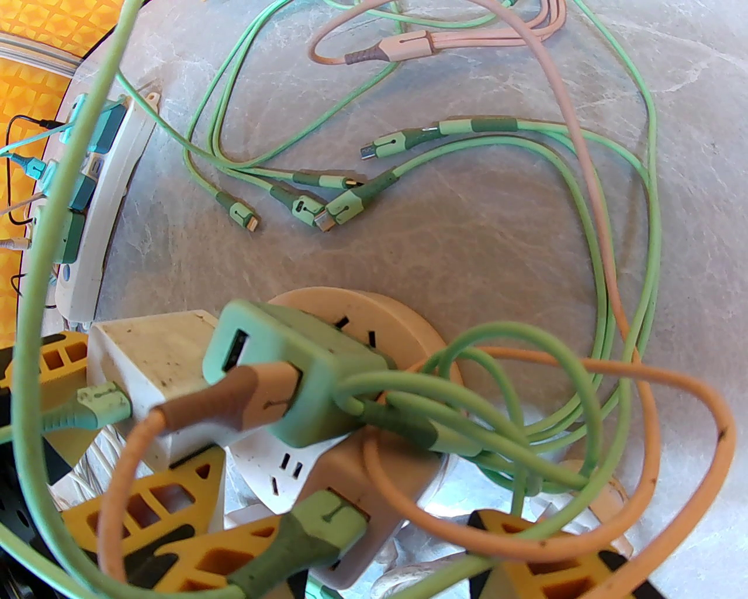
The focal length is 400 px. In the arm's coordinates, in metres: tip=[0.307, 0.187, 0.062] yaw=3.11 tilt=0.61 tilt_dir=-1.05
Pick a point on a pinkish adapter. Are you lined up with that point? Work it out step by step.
Pinkish adapter: at (339, 471)
Spot straight below the gripper: (384, 514)
Gap right in the picture ≈ -0.007 m
Gap up in the picture ≈ 0.015 m
Picture right, in the arm's axes = (cos(yaw), sin(yaw)) = (cos(3.11), sin(3.11)) = (-1.000, 0.032)
Picture up, in the arm's axes = (-sin(yaw), cos(yaw)) = (-0.032, -1.000)
Move = gap right × picture right + gap up × picture up = -0.007 × (-1.000, 0.032) + 0.015 × (-0.032, -1.000) = (0.007, -0.015) m
Goal = tip + move = (0.307, 0.187) + (0.007, -0.015) = (0.314, 0.172) m
Length of the move = √(0.007² + (-0.015)²) = 0.017 m
Lined up (within 0.02 m)? 0.017 < 0.02, so yes
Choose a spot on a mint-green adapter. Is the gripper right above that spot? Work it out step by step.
Mint-green adapter: at (324, 390)
Spot straight below the gripper: (384, 514)
Gap right in the picture ≈ -0.011 m
Gap up in the picture ≈ 0.034 m
Picture right, in the arm's axes = (cos(yaw), sin(yaw)) = (cos(3.11), sin(3.11)) = (-1.000, 0.032)
Picture up, in the arm's axes = (-sin(yaw), cos(yaw)) = (-0.032, -1.000)
Move = gap right × picture right + gap up × picture up = -0.011 × (-1.000, 0.032) + 0.034 × (-0.032, -1.000) = (0.010, -0.034) m
Goal = tip + move = (0.307, 0.187) + (0.010, -0.034) = (0.317, 0.153) m
Length of the move = √(0.010² + (-0.034)²) = 0.035 m
Lined up (within 0.02 m)? 0.035 ≥ 0.02, so no
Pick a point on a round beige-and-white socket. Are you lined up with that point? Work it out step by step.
Round beige-and-white socket: at (380, 315)
Spot straight below the gripper: (384, 514)
Gap right in the picture ≈ -0.016 m
Gap up in the picture ≈ 0.052 m
Picture right, in the arm's axes = (cos(yaw), sin(yaw)) = (cos(3.11), sin(3.11)) = (-1.000, 0.032)
Picture up, in the arm's axes = (-sin(yaw), cos(yaw)) = (-0.032, -1.000)
Move = gap right × picture right + gap up × picture up = -0.016 × (-1.000, 0.032) + 0.052 × (-0.032, -1.000) = (0.014, -0.053) m
Goal = tip + move = (0.307, 0.187) + (0.014, -0.053) = (0.321, 0.134) m
Length of the move = √(0.014² + (-0.053)²) = 0.055 m
Lined up (within 0.02 m)? 0.055 ≥ 0.02, so no
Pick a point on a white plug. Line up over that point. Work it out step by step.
White plug: at (145, 358)
Spot straight below the gripper: (384, 514)
Gap right in the picture ≈ -0.069 m
Gap up in the picture ≈ 0.039 m
Picture right, in the arm's axes = (cos(yaw), sin(yaw)) = (cos(3.11), sin(3.11)) = (-1.000, 0.032)
Picture up, in the arm's axes = (-sin(yaw), cos(yaw)) = (-0.032, -1.000)
Move = gap right × picture right + gap up × picture up = -0.069 × (-1.000, 0.032) + 0.039 × (-0.032, -1.000) = (0.068, -0.041) m
Goal = tip + move = (0.307, 0.187) + (0.068, -0.041) = (0.375, 0.146) m
Length of the move = √(0.068² + (-0.041)²) = 0.079 m
Lined up before the move (within 0.02 m)? 0.079 ≥ 0.02, so no
